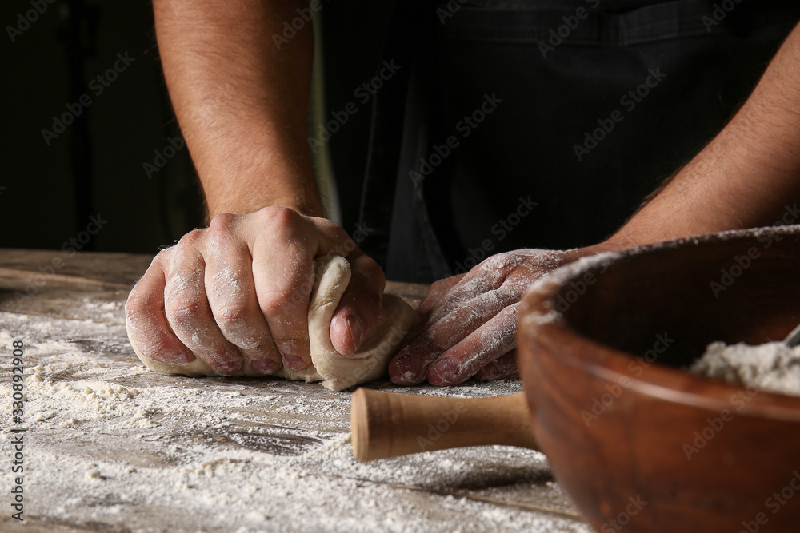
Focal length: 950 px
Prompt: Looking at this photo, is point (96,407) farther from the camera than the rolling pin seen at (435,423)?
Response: Yes

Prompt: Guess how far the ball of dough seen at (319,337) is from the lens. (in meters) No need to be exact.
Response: The depth is 0.50 m.

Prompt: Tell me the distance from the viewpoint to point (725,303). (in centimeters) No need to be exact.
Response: Point (725,303) sits about 41 cm away.

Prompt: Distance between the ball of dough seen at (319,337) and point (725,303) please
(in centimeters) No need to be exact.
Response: Roughly 20 cm in a straight line.

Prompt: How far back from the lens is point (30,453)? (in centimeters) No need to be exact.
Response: Depth: 43 cm.

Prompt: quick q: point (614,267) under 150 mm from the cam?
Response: No

